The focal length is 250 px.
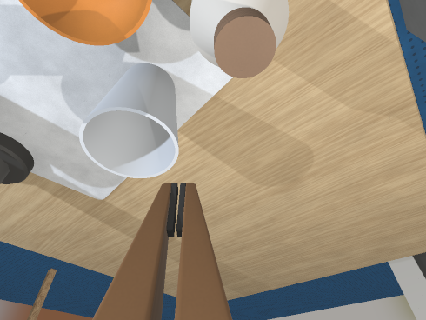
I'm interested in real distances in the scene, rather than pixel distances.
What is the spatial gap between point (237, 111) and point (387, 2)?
0.542ft

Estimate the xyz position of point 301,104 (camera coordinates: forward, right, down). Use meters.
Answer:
(0.290, 0.102, -0.064)

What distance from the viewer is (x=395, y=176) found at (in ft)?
1.266

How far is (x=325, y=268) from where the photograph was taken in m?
0.647

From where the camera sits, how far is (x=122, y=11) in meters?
0.207

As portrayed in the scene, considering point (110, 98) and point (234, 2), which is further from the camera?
point (110, 98)

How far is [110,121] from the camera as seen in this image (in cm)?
24.0

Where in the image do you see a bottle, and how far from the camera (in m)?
[238, 29], 0.115 m

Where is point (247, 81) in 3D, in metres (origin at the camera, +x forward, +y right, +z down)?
(0.268, 0.037, -0.084)

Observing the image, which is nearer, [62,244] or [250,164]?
[250,164]

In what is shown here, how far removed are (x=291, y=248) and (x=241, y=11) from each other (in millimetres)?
547

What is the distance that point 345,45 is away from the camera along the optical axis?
242 millimetres

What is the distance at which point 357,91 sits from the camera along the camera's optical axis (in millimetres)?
279

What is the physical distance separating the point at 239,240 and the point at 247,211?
11.1 cm

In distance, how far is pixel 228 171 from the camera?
1.224ft

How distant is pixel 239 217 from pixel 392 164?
0.255 m

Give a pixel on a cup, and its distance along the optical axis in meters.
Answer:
(133, 132), 0.259 meters

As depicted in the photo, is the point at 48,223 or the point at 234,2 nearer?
the point at 234,2

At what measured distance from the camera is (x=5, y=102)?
0.926 ft
